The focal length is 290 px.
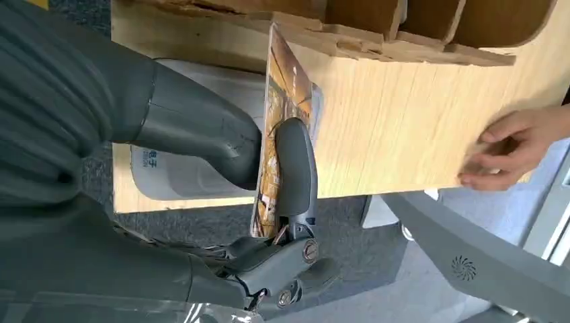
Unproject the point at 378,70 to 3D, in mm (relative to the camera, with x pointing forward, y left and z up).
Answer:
(279, -89, 89)

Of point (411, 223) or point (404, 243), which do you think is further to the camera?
point (404, 243)

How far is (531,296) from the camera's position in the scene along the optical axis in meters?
0.914

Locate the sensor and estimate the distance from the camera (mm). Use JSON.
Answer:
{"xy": [181, 175], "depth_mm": 193}

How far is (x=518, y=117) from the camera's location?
14.80 inches

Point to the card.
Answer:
(286, 101)

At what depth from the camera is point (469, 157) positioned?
1.297ft

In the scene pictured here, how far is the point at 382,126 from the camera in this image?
0.990ft

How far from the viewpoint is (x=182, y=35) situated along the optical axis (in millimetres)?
193

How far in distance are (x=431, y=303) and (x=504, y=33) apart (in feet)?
9.035

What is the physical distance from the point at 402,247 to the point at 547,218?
1.758 metres

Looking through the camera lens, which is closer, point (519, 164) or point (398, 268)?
point (519, 164)

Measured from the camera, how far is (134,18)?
177mm

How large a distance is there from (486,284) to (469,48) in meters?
1.200

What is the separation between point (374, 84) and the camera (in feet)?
0.924

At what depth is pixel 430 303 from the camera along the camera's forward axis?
2.338 m

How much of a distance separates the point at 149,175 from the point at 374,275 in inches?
73.60

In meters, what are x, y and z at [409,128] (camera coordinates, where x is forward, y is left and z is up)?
(0.320, -0.136, 0.038)

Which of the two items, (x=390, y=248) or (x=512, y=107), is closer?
(x=512, y=107)
